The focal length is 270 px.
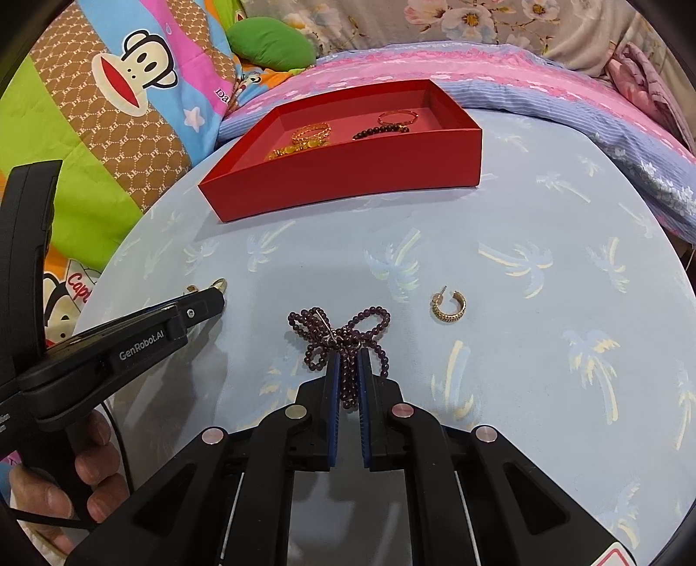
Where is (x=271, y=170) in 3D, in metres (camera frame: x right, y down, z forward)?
(-0.061, -0.096, 0.191)

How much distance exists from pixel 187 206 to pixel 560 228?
0.41 meters

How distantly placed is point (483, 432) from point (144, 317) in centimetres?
13.0

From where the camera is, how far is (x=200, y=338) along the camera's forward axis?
16.6 centimetres

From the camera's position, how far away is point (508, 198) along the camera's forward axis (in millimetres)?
174

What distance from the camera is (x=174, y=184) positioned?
1.221ft

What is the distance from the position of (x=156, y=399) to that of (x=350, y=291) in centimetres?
15.8

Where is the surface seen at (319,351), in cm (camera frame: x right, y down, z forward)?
(-1.6, 3.1, 13.9)

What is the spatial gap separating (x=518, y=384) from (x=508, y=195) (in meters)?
0.15

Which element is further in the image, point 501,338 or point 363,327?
point 363,327

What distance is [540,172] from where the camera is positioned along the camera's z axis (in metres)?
0.19

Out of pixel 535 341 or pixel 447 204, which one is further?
pixel 447 204

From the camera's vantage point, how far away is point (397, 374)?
12.4 centimetres

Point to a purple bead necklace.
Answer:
(340, 337)

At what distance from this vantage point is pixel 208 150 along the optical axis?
0.43m

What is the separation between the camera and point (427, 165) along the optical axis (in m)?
0.18

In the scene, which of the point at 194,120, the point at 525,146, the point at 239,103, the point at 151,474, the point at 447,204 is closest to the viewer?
the point at 151,474

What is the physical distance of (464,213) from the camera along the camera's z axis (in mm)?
174
